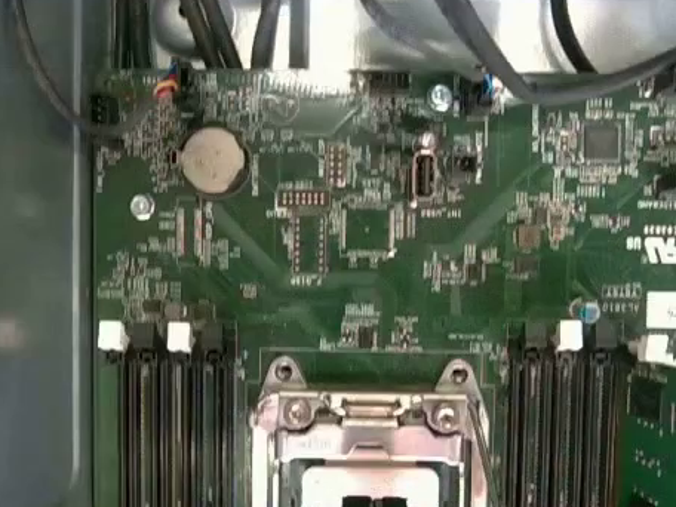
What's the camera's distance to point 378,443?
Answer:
Somewhere near 7.0 inches.
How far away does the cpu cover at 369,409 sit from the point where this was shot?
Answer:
Estimated at 7.1 inches.
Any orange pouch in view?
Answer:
No.
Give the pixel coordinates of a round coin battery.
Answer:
211,157
